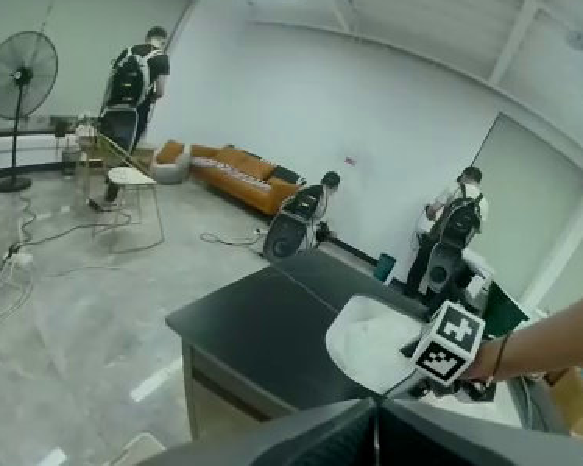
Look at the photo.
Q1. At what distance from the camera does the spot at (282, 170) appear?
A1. ~3.46 m.

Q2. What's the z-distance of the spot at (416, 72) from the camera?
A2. ~2.50 m.

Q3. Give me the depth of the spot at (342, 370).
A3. ~0.30 m.

